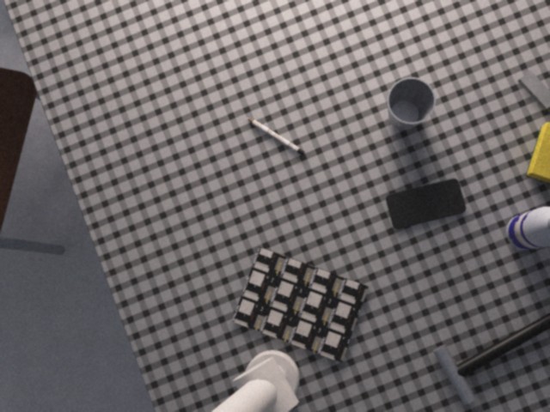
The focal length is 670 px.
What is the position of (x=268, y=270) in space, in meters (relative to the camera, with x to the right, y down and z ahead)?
(-0.013, 0.126, 1.308)

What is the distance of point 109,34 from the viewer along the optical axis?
1.395 metres

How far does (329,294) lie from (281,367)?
0.166 metres

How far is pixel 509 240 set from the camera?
129.1 cm

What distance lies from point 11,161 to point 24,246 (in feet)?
0.874

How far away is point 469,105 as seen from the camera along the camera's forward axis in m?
1.329

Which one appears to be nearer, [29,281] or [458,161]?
[458,161]

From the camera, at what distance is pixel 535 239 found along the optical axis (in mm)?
1156

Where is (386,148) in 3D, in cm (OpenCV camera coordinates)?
(22.0, -11.5, 133.0)

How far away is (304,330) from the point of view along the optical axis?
4.233 ft

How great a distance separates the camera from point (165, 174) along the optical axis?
1.353 metres

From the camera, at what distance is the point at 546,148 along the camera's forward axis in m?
1.275

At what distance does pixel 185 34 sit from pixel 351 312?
0.654m

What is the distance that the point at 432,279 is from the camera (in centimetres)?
129.5

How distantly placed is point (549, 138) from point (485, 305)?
0.339 m

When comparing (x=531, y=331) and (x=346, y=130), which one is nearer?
(x=531, y=331)

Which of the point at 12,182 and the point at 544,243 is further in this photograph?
the point at 12,182
